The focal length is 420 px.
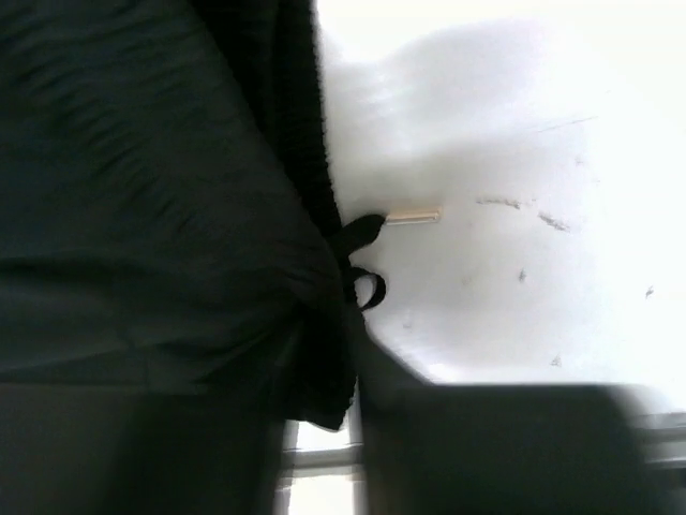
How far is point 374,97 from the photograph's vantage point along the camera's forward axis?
13.0 centimetres

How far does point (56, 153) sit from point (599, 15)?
16.9 centimetres

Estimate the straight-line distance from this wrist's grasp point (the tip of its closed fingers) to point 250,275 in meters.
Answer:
0.032

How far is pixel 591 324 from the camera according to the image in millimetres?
177

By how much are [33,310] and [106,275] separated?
0.131ft

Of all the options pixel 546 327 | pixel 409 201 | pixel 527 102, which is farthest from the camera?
pixel 546 327

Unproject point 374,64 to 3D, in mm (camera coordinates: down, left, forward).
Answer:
(-59, -9, 125)

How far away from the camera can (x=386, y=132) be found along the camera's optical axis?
13.7cm

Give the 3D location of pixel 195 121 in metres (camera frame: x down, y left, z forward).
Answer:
(-0.045, 0.046, 0.131)

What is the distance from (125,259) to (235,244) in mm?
44

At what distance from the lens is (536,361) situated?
0.635ft

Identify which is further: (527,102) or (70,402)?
(527,102)

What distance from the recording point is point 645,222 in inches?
5.73

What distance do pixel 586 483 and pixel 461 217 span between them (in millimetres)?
130

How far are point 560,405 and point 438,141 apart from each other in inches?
4.59

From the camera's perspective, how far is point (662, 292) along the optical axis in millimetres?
163

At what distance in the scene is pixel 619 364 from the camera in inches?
7.45

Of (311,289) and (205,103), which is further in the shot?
(311,289)

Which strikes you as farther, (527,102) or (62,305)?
(62,305)

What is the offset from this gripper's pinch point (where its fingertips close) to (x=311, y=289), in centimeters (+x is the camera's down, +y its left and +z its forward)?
(-0.7, 0.5, 0.4)

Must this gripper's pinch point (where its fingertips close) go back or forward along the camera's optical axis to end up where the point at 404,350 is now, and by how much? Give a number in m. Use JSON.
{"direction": "forward", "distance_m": 0.050}

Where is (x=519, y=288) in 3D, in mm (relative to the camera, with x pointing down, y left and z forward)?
(10, -71, 169)

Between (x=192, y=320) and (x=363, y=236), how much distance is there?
0.260 ft

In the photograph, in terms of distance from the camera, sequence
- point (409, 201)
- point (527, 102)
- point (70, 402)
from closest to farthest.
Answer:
point (70, 402)
point (527, 102)
point (409, 201)

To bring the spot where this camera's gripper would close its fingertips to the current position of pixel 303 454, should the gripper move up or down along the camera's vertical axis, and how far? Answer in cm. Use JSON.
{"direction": "down", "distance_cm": 10.6}

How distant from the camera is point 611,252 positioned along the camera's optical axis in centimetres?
15.4

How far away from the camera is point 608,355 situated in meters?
0.186
